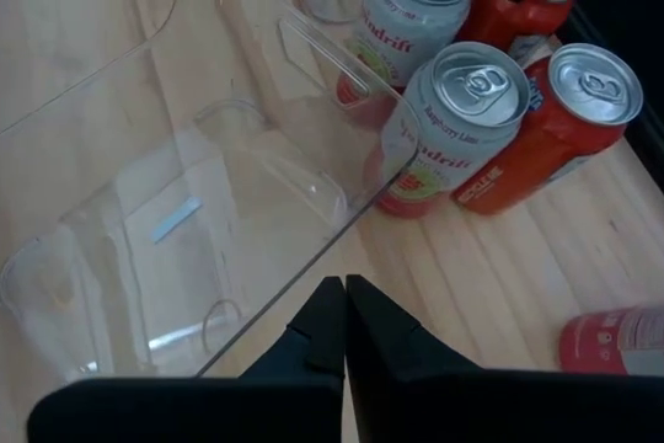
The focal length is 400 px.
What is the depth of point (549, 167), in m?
0.24
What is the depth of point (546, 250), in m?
0.32
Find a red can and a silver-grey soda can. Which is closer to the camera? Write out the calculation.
Red can: at (508, 23), depth ≈ 24.2 cm
Silver-grey soda can: at (467, 91), depth ≈ 21.0 cm
Comparison: 21.0 < 24.2
Closer to the camera: silver-grey soda can
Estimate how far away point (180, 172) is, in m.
0.31
